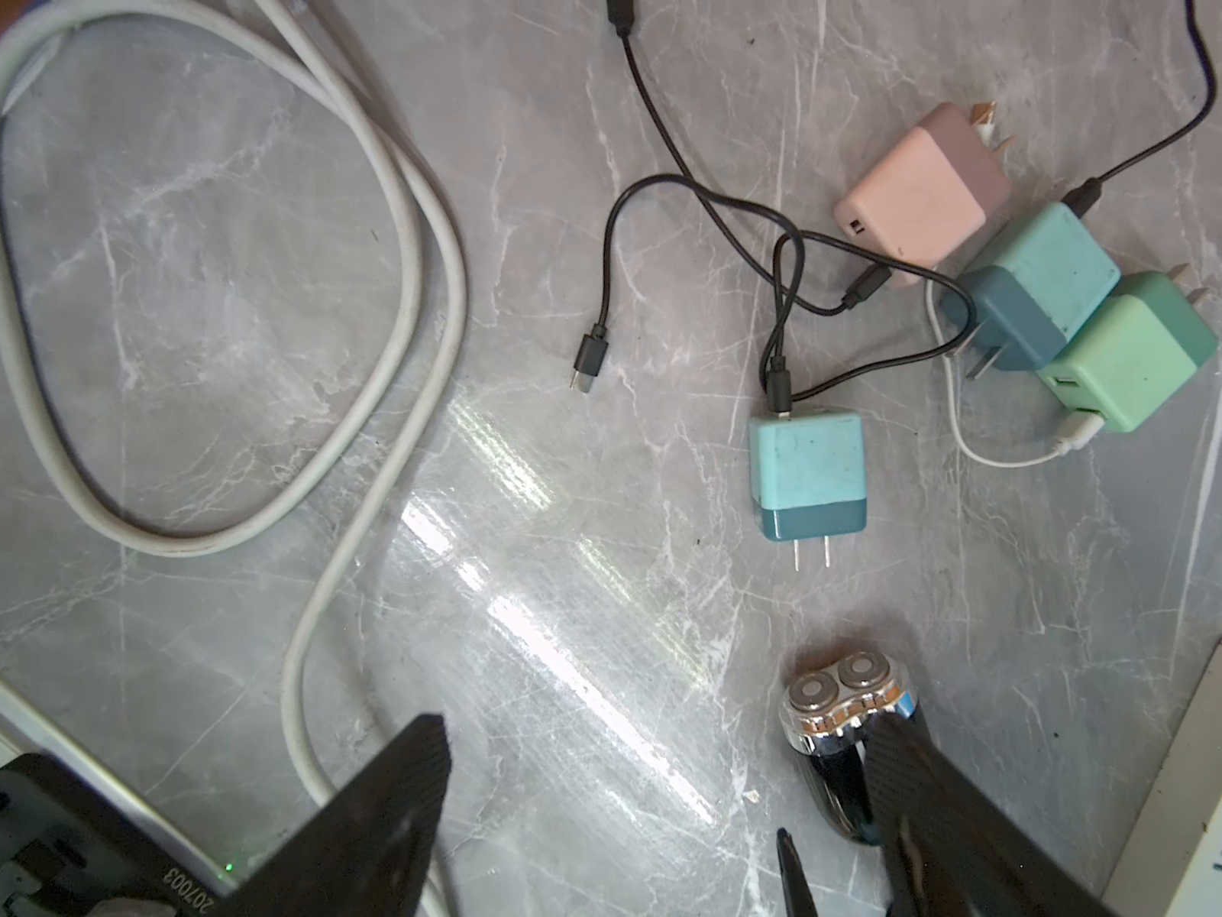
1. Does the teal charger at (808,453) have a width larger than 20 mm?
yes
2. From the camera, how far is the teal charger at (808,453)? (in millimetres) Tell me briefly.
195 mm, roughly.
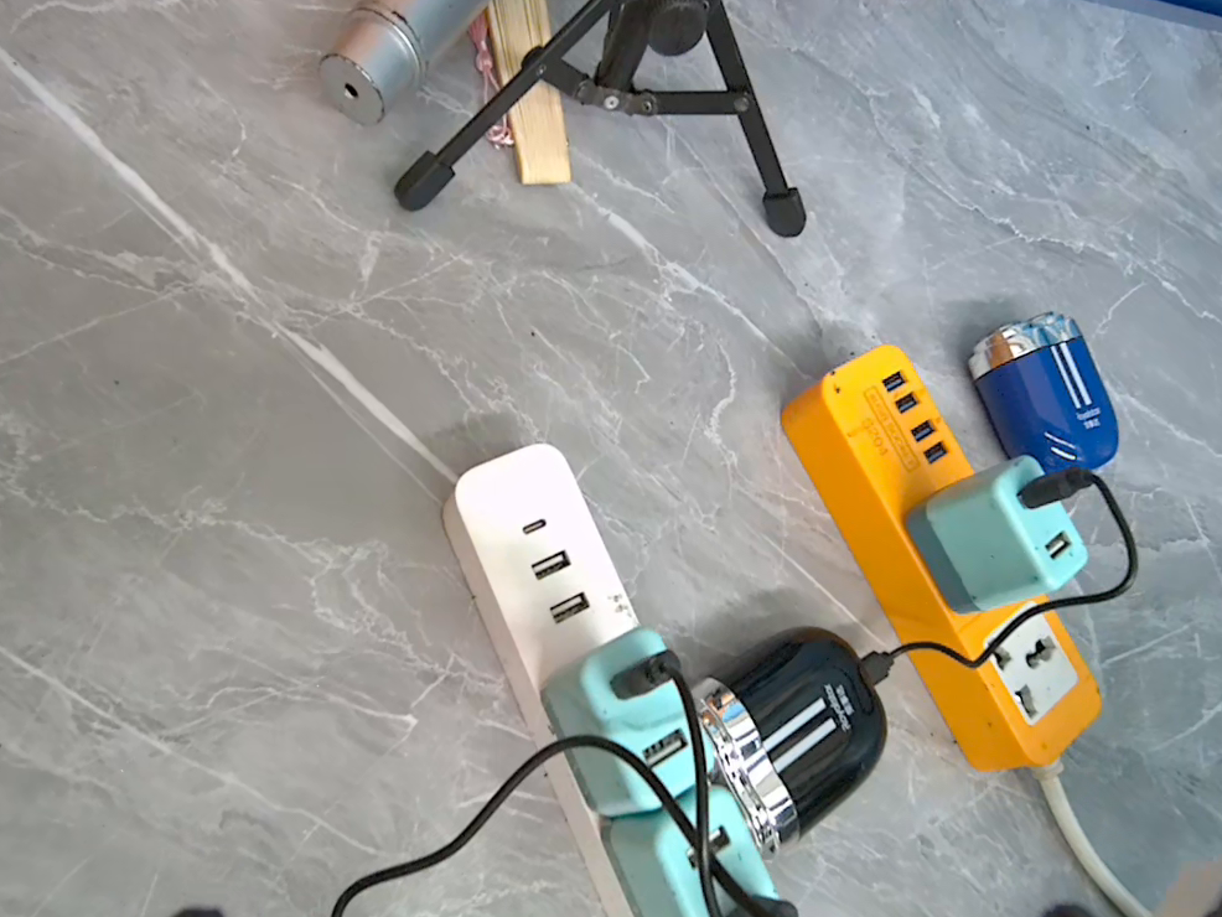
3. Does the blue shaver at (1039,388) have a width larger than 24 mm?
yes
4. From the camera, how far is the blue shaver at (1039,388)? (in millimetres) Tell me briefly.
367 mm, roughly.
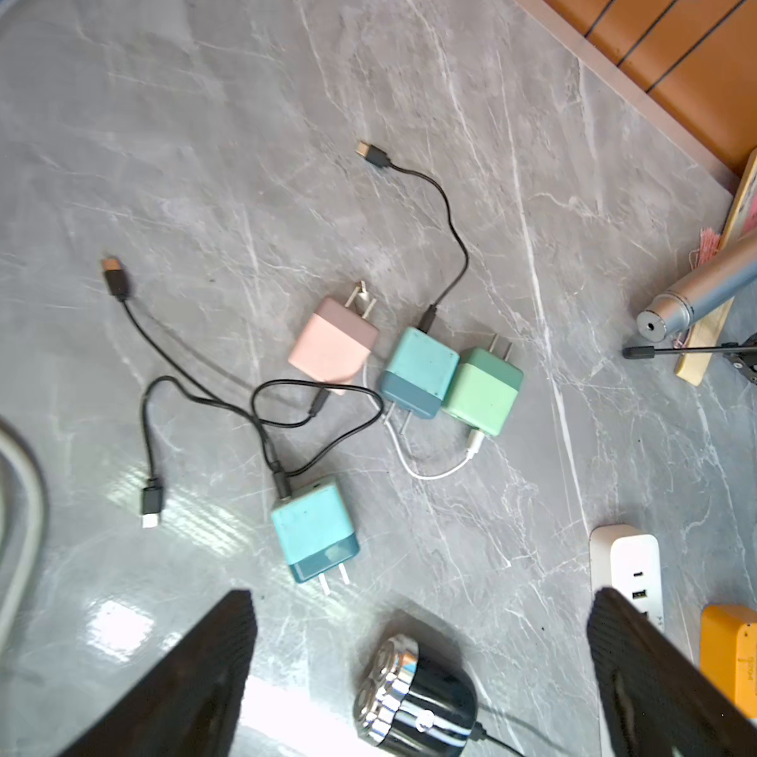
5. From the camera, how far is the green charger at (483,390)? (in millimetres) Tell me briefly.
280 mm, roughly.
